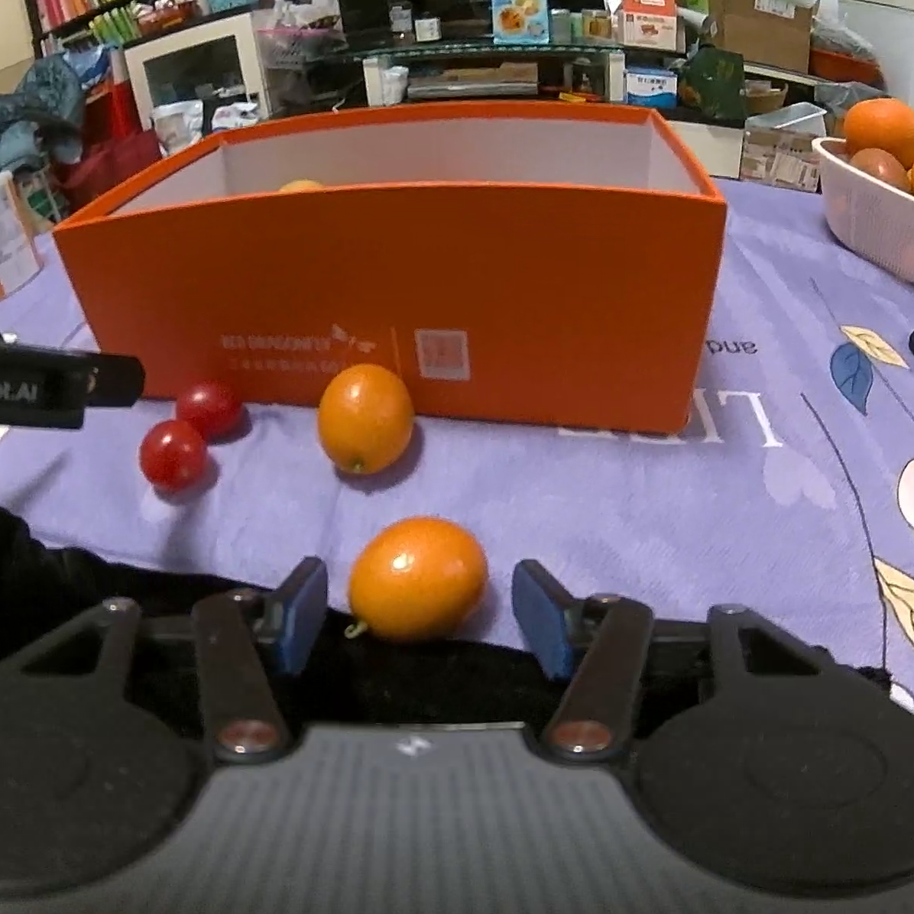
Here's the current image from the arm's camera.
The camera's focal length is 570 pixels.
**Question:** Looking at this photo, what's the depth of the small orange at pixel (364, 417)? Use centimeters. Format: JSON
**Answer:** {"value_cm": 20.5}

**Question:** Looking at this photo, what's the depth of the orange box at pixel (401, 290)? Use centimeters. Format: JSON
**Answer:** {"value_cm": 20.3}

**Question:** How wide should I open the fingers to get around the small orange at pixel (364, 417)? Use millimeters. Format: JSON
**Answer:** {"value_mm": 36}

